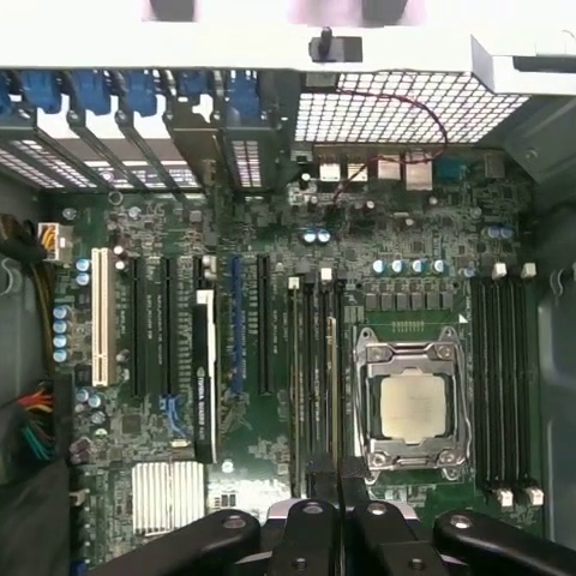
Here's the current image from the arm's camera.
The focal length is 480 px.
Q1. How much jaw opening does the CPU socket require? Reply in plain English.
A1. That'd be about 7.4 cm.

